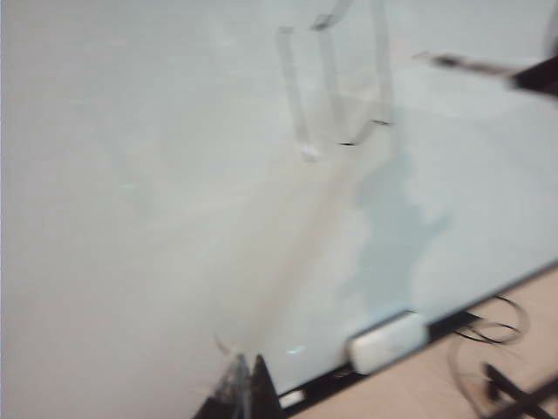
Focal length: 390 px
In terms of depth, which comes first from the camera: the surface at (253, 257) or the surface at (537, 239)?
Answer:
the surface at (253, 257)
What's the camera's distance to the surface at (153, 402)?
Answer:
approximately 537 mm
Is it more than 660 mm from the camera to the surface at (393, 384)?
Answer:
yes
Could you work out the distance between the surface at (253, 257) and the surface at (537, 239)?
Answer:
approximately 527 mm
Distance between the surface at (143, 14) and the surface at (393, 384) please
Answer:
approximately 1391 mm
